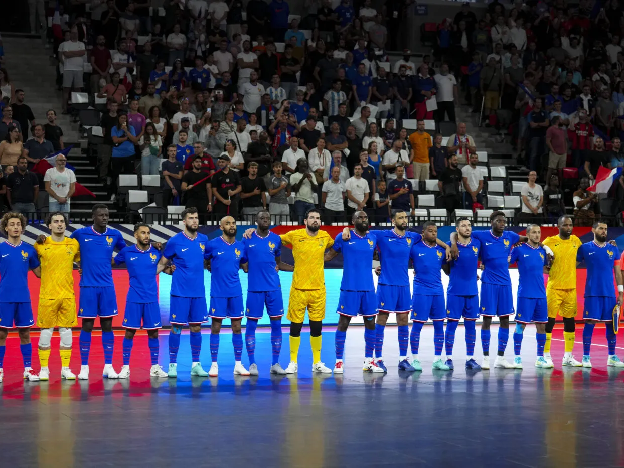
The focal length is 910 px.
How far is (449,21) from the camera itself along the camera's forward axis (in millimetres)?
29671

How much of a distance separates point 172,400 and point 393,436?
3082 millimetres

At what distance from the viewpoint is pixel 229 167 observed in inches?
773

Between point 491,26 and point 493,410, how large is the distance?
2041cm

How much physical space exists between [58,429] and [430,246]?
6504 millimetres

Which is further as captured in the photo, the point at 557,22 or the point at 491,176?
the point at 557,22

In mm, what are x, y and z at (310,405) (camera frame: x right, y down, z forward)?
(-15, 2014, 10750)

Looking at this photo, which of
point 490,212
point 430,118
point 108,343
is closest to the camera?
point 108,343

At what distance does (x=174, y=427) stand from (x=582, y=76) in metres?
23.0

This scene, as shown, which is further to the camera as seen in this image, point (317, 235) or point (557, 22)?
point (557, 22)

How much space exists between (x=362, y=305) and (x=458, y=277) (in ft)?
5.36

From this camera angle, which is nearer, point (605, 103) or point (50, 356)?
point (50, 356)

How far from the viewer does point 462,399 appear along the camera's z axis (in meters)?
11.2

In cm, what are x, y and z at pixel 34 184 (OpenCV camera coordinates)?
(-558, -99, 1838)

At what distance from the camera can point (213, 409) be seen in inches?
409

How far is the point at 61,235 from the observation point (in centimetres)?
1249

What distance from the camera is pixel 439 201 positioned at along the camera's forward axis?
21.9 m

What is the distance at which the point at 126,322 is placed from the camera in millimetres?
12752

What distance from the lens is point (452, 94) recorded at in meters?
26.2

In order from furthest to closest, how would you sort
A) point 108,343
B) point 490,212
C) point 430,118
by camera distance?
point 430,118
point 490,212
point 108,343

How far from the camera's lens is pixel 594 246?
14.4 metres

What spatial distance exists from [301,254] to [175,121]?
9.14 meters

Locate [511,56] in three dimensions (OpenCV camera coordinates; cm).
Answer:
(605, -537, 2770)
